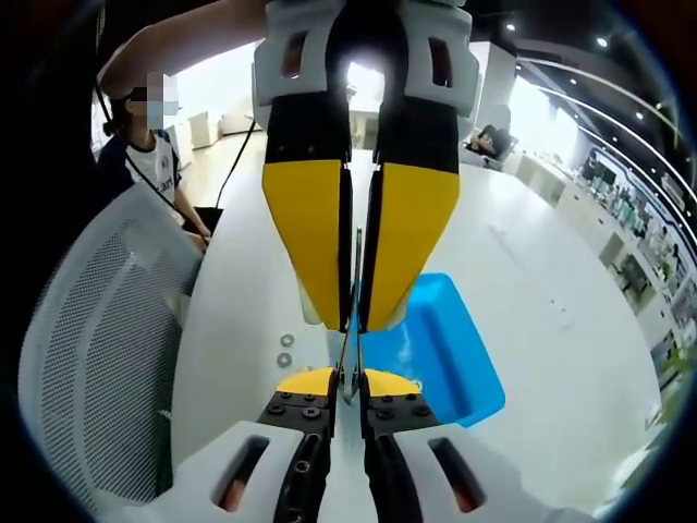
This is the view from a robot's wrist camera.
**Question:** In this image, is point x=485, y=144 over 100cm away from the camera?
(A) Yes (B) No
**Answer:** A

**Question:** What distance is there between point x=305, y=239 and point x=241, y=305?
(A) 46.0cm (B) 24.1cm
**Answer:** B

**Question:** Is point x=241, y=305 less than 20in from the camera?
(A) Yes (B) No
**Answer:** A

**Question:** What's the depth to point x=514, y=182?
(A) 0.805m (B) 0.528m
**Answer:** A

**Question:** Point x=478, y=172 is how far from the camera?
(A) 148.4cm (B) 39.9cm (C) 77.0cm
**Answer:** C

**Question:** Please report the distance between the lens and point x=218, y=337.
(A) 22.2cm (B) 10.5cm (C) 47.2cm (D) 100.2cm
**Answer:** A

